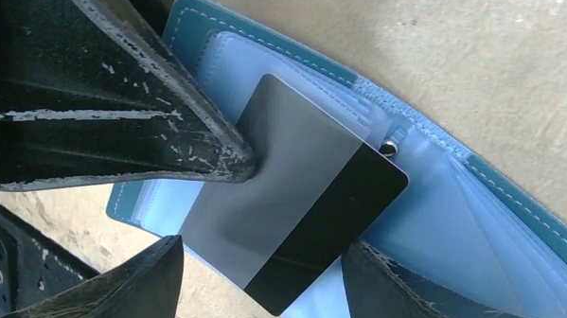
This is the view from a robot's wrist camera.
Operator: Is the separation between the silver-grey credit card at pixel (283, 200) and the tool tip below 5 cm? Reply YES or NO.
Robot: YES
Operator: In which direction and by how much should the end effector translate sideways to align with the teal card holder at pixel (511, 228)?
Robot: Roughly 7.3 cm right for the teal card holder at pixel (511, 228).
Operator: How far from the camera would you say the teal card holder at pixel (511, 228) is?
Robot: About 11.8 cm.
